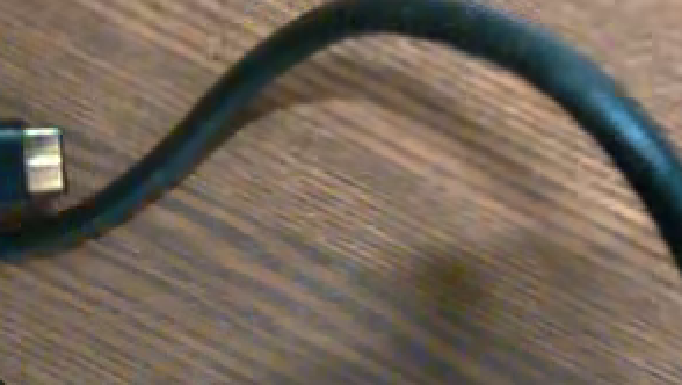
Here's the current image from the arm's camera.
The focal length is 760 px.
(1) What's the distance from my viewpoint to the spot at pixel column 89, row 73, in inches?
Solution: 5.2 in
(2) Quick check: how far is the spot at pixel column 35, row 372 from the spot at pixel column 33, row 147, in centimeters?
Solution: 5.9 cm
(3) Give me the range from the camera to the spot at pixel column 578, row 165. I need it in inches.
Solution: 4.6 in
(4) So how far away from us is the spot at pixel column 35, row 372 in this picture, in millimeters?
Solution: 171 mm
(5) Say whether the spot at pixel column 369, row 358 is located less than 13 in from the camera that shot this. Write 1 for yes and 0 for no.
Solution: 1
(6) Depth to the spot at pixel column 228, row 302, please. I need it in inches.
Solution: 5.8 in
